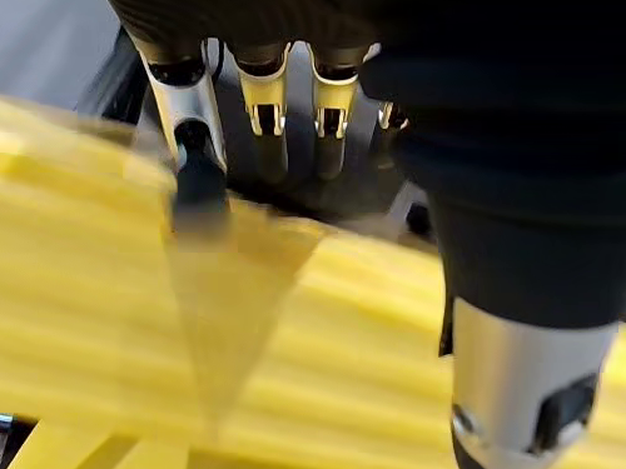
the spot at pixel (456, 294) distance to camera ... 0.070 meters
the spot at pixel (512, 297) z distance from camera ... 0.062 meters
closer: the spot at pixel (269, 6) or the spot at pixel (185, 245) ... the spot at pixel (269, 6)
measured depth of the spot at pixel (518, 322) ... 0.063 meters
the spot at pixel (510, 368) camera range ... 0.067 meters
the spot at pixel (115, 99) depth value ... 0.507 meters
